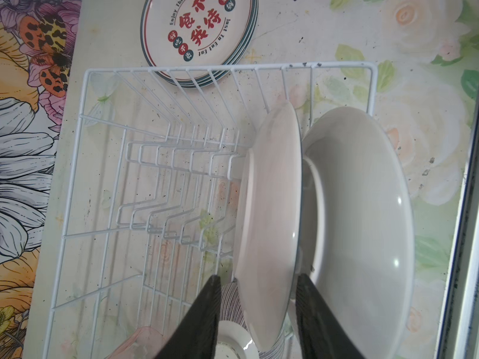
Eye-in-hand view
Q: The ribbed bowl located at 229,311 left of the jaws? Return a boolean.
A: true
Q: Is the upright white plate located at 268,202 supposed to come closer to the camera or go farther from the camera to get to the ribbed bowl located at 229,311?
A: farther
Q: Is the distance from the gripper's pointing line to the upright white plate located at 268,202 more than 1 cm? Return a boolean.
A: true
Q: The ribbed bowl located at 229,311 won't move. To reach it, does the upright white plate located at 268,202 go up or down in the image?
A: down
